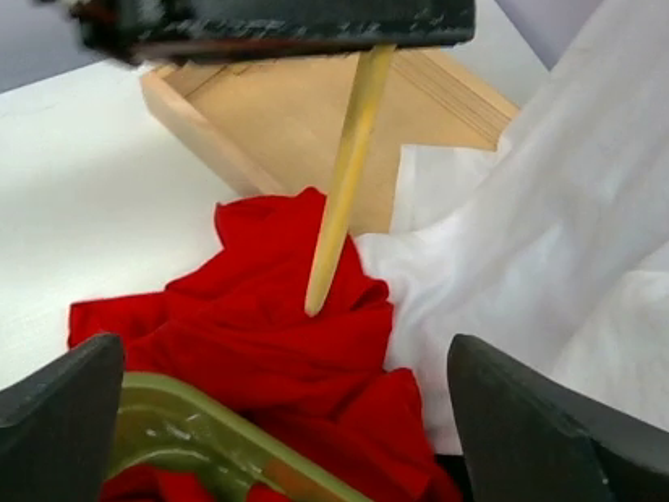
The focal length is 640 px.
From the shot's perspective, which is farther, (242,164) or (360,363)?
(242,164)

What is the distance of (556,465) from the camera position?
3.61 inches

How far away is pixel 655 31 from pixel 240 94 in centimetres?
38.7

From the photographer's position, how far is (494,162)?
618 millimetres

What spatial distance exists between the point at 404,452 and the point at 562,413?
1.128ft

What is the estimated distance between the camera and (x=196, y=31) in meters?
0.14

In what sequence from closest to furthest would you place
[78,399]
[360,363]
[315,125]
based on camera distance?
1. [78,399]
2. [360,363]
3. [315,125]

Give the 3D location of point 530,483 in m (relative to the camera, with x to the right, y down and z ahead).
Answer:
(0.031, 0.037, 0.102)

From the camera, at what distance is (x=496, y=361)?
0.401ft

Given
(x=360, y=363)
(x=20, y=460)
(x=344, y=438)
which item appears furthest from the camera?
(x=360, y=363)

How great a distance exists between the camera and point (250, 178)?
56.6 centimetres

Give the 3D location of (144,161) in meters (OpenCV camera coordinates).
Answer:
(-0.189, -0.090, 0.623)

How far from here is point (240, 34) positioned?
14.9 cm

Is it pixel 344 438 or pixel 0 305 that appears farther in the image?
pixel 0 305

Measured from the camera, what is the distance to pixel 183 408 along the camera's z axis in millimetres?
380

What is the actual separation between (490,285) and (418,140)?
0.22 m

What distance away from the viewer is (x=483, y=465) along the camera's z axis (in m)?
0.12

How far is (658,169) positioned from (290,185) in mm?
335

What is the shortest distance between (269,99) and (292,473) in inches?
16.24

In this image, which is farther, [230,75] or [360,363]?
[230,75]

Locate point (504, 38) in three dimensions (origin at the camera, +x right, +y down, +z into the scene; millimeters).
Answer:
(189, -238, 726)

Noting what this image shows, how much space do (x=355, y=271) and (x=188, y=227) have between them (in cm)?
18.3

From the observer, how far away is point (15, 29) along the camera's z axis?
65.5 cm
